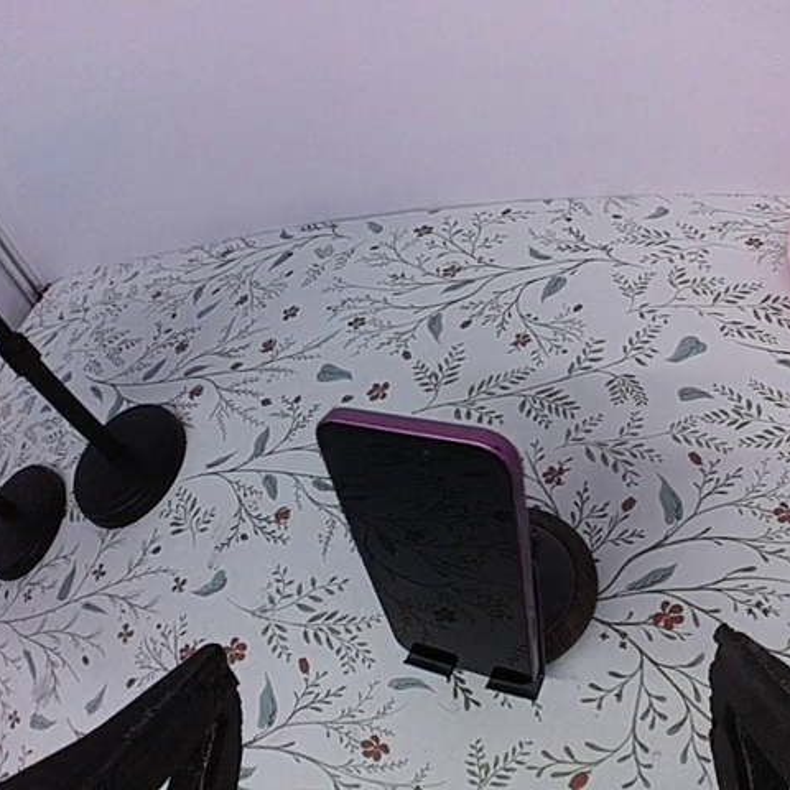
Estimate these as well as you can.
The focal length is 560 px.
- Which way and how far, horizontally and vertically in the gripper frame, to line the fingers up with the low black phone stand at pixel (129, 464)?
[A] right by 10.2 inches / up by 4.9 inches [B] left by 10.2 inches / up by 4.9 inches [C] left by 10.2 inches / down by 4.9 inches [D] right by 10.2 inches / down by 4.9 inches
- [C]
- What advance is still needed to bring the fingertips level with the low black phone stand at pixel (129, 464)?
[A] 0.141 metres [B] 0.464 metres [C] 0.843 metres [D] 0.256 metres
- [D]
